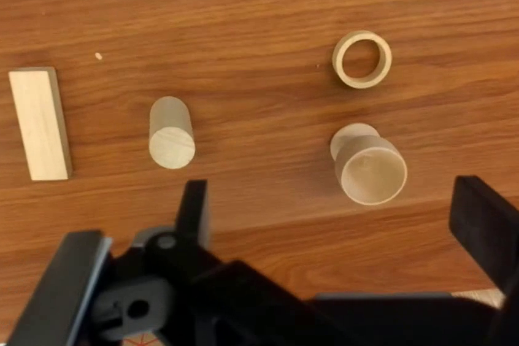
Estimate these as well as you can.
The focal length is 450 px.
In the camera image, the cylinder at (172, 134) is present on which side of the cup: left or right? left
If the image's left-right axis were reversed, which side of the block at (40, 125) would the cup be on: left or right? left
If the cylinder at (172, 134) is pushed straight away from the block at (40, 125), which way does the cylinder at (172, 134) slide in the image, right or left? right
